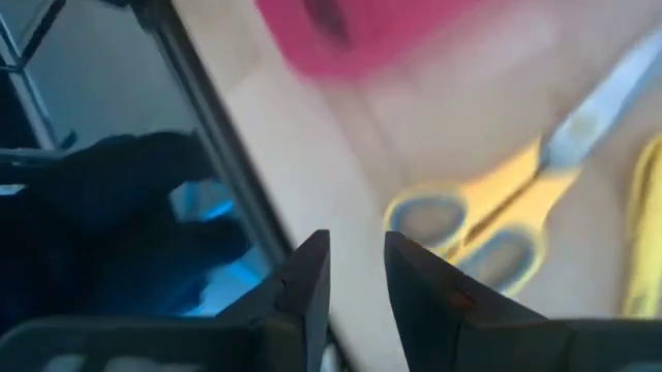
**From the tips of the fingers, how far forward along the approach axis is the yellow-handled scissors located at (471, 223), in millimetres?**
57 millimetres ahead.

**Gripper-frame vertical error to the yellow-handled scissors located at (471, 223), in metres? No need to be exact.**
Move the gripper 0.02 metres down.

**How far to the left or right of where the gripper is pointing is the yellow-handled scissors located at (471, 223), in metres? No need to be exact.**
From here, 0.06 metres to the right.

